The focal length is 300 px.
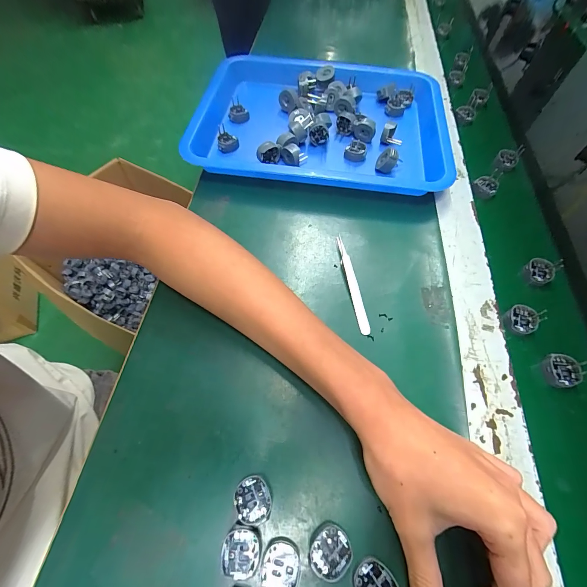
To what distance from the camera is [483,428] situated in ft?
0.79

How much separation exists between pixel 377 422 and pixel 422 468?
34mm

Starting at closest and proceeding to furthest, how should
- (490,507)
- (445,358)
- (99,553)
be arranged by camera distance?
(490,507) → (99,553) → (445,358)

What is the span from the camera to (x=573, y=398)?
26.3 cm

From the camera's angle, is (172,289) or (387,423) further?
(172,289)

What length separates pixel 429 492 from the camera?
17.5 cm

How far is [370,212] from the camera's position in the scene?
1.167ft

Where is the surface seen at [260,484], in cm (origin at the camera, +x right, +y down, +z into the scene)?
(-2.4, 13.7, 21.3)

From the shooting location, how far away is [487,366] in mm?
266

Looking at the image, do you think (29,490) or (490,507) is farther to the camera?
(29,490)

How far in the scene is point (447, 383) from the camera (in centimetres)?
25.5

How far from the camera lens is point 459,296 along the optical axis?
297mm

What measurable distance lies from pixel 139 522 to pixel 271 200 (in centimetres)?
32.8

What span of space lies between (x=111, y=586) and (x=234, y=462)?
3.92 inches

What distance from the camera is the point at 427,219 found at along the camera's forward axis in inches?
13.68

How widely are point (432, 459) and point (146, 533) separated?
0.650 ft

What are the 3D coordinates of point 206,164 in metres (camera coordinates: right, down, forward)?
(-0.102, -0.151, 0.347)

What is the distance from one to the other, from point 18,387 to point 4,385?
14 mm

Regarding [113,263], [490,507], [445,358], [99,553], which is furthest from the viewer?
[113,263]

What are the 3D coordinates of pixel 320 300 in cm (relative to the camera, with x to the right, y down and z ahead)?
(2.7, 0.7, 29.8)

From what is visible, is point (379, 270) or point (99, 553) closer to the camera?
point (99, 553)

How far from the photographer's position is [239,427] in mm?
238

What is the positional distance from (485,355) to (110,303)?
0.87m
